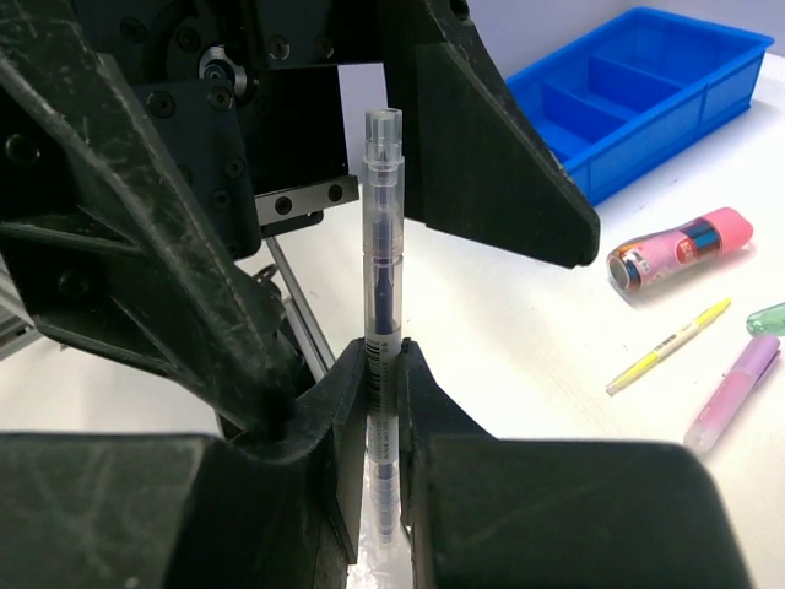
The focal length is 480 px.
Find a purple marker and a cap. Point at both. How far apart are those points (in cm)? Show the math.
Purple marker: at (753, 365), depth ~ 37.6 cm
Cap: at (734, 230), depth ~ 44.0 cm
Offset across the image ~ 11.8 cm
Depth offset = 44.0 - 37.6 = 6.4 cm
Straight-line distance = sqrt(offset across the image**2 + depth offset**2) = sqrt(11.8**2 + 6.4**2) = 13.4 cm
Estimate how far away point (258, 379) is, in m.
0.076
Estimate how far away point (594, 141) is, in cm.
60.2
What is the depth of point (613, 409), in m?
0.403
